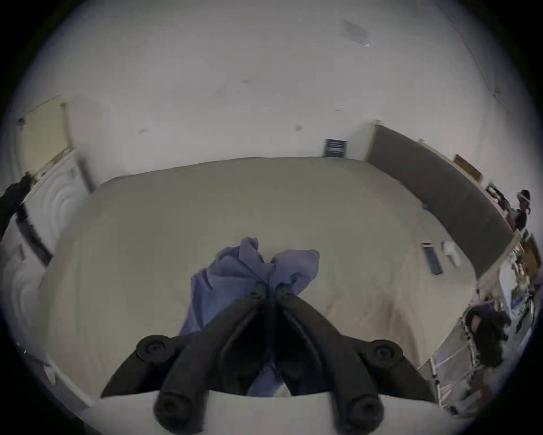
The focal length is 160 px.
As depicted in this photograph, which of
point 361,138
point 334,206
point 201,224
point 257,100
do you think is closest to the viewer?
point 201,224

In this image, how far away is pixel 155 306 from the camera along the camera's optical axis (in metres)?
0.271

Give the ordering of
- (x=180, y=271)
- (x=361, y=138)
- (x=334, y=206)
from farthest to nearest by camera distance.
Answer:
(x=361, y=138)
(x=334, y=206)
(x=180, y=271)

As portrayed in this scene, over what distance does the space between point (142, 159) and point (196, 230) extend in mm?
819

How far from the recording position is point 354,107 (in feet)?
2.748

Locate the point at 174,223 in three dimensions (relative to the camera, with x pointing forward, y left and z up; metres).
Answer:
(0.474, 0.325, -0.018)

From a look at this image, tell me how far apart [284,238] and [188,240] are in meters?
0.282

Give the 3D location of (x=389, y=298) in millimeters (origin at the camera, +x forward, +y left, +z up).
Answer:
(320, -315, -215)

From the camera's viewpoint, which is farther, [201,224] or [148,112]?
[148,112]

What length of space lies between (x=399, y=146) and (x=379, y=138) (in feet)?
0.649

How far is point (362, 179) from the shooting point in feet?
2.570

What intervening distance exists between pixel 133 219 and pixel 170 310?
1.386ft

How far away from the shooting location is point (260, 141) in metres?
0.920

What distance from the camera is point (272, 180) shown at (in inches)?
28.29

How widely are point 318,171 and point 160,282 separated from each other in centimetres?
84.6

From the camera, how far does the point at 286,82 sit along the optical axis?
0.696m

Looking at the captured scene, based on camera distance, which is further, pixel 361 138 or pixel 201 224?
pixel 361 138

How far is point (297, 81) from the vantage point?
699 mm

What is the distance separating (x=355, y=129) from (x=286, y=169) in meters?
0.662

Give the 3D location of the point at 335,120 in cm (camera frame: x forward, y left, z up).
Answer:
(89.5, -42.4, 65.3)

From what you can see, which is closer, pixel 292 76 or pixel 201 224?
pixel 201 224

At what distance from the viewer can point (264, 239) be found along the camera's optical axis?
454 mm

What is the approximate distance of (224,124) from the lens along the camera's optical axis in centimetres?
80.2
